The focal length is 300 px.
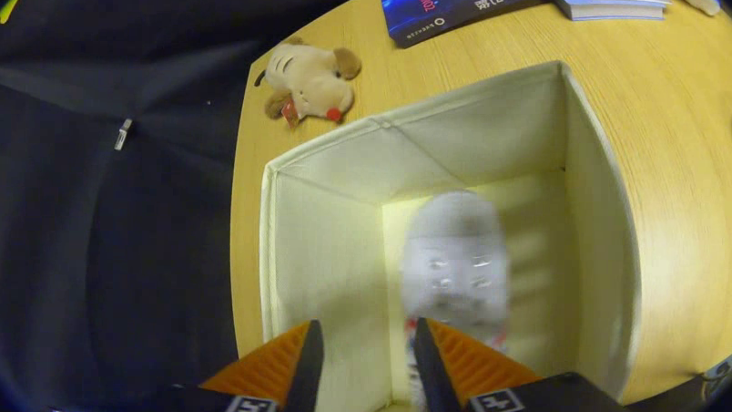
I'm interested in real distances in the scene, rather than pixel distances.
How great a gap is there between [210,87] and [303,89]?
21.62 inches

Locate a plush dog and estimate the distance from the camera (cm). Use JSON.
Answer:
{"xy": [310, 82], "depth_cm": 39.0}

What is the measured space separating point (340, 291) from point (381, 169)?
12.3 centimetres

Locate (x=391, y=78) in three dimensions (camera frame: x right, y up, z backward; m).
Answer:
(0.034, 0.203, -0.380)

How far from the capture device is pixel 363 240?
0.290m

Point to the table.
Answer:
(679, 103)

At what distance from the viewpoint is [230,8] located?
47.8 cm

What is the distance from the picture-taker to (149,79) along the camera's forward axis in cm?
60.8

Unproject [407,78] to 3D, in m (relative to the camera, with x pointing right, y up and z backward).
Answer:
(0.055, 0.195, -0.364)

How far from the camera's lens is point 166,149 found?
77.7cm

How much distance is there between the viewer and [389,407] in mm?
259

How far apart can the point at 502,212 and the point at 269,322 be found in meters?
0.222

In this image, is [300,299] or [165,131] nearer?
[300,299]

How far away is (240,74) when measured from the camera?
2.367 feet

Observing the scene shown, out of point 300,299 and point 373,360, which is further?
point 373,360

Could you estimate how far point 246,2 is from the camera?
47.1cm

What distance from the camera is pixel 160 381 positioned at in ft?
1.988

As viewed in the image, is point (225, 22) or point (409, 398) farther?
point (225, 22)

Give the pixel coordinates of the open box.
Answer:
(603, 231)

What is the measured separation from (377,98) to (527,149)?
249 mm
